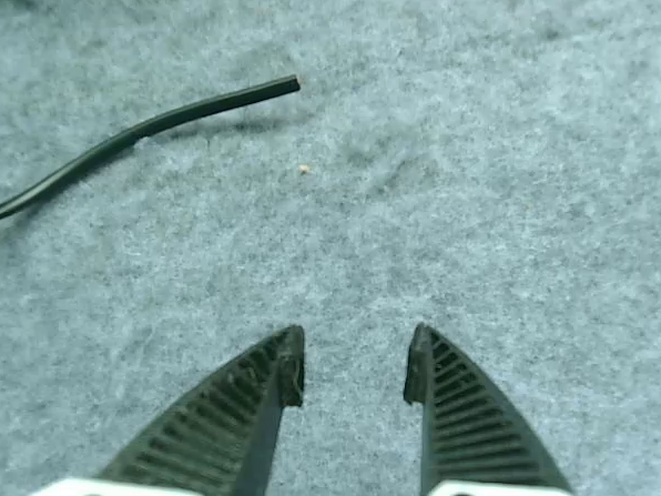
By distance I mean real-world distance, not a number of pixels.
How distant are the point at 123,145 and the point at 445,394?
0.427 ft

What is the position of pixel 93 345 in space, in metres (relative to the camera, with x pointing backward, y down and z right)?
(-0.157, 0.030, -0.073)

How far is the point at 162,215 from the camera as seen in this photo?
0.538ft

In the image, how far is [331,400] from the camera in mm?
153

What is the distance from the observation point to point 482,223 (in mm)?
159

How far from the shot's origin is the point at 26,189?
0.547ft

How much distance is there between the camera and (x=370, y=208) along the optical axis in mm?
161

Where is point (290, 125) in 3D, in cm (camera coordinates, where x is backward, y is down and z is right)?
(-16.8, -4.1, -1.4)

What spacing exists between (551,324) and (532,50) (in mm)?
93

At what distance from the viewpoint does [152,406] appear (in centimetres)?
15.3

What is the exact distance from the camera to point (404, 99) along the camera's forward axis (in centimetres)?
16.9

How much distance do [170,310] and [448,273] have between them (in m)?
0.088

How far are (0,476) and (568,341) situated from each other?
0.177 meters

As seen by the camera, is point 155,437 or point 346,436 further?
point 346,436

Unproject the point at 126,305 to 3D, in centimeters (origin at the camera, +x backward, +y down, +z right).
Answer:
(-15.9, 1.8, -6.4)

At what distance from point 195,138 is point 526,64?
0.115 metres

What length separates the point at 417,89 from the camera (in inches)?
6.70

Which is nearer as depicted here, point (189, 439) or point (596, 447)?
point (189, 439)

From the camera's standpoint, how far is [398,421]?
152 mm

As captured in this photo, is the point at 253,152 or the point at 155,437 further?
the point at 253,152

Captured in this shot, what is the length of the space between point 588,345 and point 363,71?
0.377 feet
